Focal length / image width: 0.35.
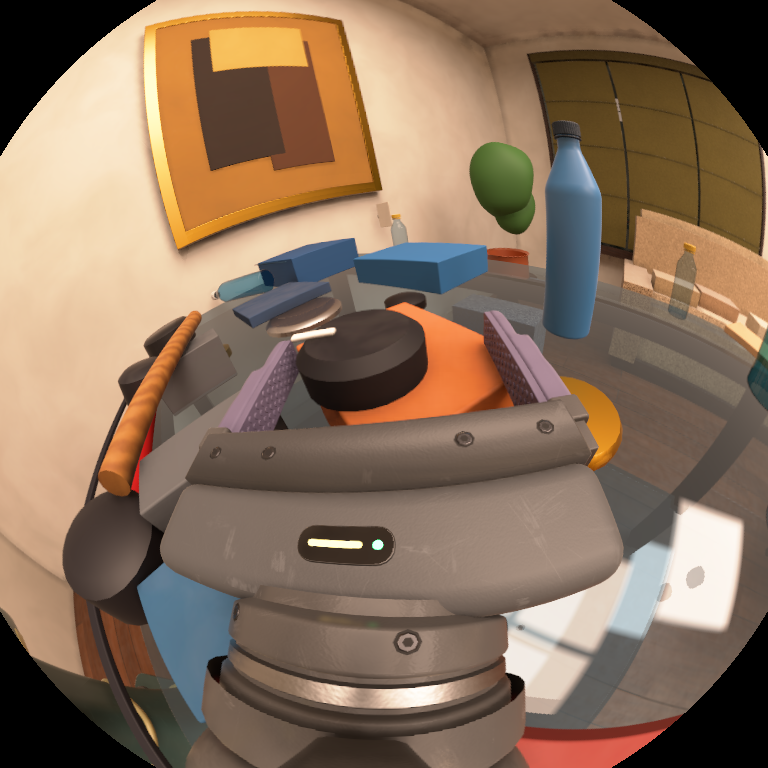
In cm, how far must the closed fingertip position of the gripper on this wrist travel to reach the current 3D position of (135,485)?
26.9

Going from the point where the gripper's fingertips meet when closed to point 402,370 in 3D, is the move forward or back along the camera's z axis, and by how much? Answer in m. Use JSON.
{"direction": "back", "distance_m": 0.032}

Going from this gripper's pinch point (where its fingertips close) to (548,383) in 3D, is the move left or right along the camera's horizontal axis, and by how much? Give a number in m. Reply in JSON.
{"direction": "right", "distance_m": 0.057}

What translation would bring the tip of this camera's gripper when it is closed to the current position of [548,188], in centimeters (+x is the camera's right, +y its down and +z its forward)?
(17.4, -18.3, 4.4)

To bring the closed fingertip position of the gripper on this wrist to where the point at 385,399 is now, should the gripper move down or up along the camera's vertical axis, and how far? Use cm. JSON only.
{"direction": "down", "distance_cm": 3.3}

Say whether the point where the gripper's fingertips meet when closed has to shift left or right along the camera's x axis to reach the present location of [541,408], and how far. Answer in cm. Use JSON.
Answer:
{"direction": "right", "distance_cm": 3.9}

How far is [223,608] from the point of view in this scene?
7.6 centimetres

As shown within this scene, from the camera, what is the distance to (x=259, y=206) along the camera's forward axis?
80.4 cm

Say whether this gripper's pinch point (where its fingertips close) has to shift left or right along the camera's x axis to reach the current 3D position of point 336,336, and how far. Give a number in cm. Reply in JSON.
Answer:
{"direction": "left", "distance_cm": 2.6}

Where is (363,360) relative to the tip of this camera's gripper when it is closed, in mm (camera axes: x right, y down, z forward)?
(-10, 16, -37)

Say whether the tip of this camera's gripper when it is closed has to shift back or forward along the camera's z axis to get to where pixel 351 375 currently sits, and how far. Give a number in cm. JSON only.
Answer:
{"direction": "back", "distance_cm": 3.8}

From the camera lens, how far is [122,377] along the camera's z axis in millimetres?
284

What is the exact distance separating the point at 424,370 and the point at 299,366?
63 millimetres

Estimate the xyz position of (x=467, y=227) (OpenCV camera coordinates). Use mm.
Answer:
(638, -1196, 1748)

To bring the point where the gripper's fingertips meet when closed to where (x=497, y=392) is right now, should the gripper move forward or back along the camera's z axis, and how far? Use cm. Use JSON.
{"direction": "back", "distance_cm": 3.1}

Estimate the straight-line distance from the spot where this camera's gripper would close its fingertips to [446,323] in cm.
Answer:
5.2

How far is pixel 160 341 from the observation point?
1.600 ft

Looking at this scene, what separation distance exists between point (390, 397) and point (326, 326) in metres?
0.060

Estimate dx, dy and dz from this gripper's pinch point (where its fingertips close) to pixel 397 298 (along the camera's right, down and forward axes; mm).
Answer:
(20, -108, 256)

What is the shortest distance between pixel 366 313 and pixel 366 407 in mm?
61
